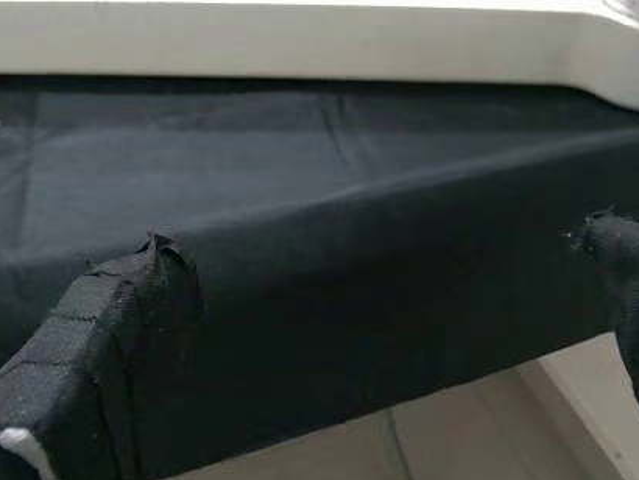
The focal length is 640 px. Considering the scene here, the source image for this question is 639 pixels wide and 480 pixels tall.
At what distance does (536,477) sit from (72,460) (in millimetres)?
941

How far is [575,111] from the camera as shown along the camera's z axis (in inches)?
10.80

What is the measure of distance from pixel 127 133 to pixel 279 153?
68 mm

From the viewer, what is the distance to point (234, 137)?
0.880ft

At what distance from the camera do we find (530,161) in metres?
0.254

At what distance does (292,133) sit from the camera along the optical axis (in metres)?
0.270

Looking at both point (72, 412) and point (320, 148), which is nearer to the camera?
point (72, 412)

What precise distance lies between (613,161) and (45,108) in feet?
0.818

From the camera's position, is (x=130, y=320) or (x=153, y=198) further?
(x=153, y=198)

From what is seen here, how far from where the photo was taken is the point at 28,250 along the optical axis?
225 millimetres

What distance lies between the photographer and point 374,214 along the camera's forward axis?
0.243 metres

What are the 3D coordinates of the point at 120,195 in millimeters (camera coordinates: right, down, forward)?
(-76, -17, 243)

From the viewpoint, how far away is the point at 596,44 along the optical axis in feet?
0.838

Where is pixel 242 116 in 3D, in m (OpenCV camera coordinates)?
(-0.034, -0.055, 0.279)

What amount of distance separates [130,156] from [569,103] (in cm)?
19.5

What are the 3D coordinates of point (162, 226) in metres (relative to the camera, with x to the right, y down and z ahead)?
(-0.057, -0.005, 0.231)

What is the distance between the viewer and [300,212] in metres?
0.238

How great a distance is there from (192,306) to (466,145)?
184 mm

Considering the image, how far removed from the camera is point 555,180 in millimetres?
253

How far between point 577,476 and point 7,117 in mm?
853

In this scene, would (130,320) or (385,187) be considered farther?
(385,187)
